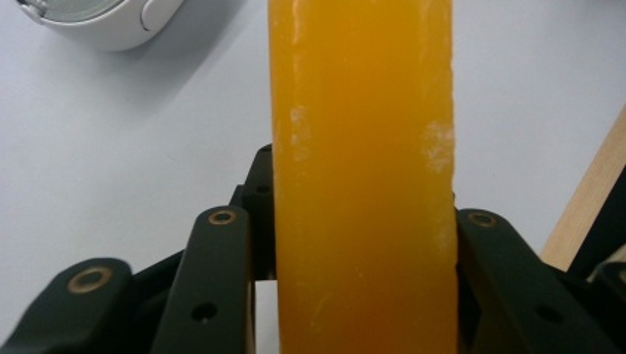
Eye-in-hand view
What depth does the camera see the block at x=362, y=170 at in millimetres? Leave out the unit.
67
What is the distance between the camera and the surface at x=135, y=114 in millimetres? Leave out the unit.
198
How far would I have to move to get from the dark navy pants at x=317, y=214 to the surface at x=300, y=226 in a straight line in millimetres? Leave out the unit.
Not found
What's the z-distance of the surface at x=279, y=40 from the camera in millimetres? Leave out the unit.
68
